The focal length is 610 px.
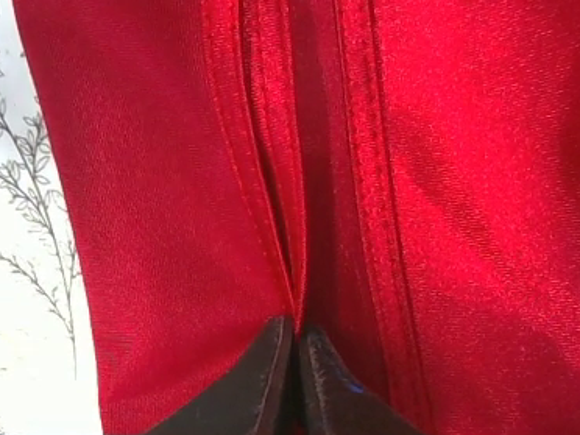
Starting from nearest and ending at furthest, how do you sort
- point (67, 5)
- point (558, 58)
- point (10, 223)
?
point (558, 58) < point (67, 5) < point (10, 223)

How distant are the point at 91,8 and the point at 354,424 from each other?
4.54 inches

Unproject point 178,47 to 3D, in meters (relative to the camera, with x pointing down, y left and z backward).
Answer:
(-0.039, 0.026, -0.145)

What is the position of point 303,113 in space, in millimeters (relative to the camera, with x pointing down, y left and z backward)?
(-23, -3, -141)

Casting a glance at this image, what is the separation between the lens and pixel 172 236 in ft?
0.49

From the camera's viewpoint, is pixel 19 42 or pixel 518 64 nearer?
pixel 518 64

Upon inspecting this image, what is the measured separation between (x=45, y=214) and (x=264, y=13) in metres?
0.08

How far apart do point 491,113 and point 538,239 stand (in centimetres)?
2.9

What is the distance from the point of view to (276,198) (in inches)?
5.63

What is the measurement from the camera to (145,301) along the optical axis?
0.15 meters

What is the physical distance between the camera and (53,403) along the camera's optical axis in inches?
6.82

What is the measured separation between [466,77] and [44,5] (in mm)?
100

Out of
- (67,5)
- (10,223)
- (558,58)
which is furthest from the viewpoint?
(10,223)

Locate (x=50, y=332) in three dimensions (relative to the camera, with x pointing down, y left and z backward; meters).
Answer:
(0.033, 0.068, -0.171)

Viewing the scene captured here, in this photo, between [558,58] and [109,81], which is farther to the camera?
[109,81]

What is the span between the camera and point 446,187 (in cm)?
13.5

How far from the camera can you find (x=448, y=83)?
134 mm

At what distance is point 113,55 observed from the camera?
0.484 feet

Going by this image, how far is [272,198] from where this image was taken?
0.470 ft

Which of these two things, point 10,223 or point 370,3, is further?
point 10,223

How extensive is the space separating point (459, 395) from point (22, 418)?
0.411 feet

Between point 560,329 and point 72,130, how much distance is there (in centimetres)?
12.4

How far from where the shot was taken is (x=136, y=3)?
14.5cm
